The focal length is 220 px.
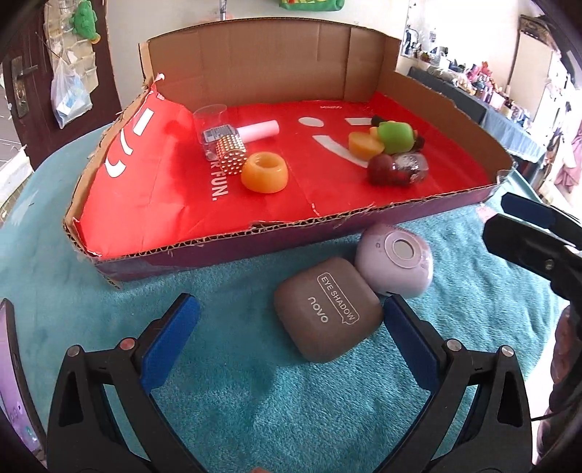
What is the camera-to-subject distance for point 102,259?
0.087m

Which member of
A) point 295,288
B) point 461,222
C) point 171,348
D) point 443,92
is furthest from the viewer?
point 443,92

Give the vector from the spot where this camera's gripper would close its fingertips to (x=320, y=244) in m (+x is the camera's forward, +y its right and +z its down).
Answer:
(0.014, 0.021, -0.027)

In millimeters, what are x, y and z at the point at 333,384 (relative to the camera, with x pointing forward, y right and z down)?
(92, 22, 75)

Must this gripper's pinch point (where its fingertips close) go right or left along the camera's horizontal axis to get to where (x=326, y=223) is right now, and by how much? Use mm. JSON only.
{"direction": "right", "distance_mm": 18}

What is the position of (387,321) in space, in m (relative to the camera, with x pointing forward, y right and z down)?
(0.101, 0.050, 0.045)

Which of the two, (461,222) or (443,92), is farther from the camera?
(443,92)

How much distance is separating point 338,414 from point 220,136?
22.4 centimetres

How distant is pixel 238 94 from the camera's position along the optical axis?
0.271 meters

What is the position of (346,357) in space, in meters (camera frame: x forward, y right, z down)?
(0.101, 0.030, 0.065)

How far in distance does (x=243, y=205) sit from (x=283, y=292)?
7.9 cm

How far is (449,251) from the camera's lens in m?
0.146

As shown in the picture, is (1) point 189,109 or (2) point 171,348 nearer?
(2) point 171,348

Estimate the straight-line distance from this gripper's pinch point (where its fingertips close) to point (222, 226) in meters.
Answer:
0.061

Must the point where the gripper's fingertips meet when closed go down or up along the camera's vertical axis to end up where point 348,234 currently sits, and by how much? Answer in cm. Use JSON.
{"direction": "up", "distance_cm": 3.3}

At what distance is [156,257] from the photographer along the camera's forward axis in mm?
96

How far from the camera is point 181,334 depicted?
8.8 centimetres

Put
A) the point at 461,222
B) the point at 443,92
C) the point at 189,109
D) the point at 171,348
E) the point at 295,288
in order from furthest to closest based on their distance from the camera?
the point at 443,92, the point at 189,109, the point at 461,222, the point at 295,288, the point at 171,348

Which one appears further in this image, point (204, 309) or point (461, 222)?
point (461, 222)

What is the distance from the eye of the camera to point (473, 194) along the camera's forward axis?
14.0 cm

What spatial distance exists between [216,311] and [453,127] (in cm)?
30.8

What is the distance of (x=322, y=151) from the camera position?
210 mm

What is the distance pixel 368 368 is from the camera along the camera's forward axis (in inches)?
3.82

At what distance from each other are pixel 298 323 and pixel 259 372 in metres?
0.033

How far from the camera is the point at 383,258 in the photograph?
0.115m

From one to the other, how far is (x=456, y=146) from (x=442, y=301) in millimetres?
200

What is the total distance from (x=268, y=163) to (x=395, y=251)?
4.37 inches
